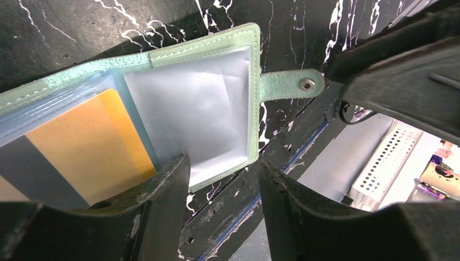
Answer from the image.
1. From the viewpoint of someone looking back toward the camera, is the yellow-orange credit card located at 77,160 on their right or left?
right
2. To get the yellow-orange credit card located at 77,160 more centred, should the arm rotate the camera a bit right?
no
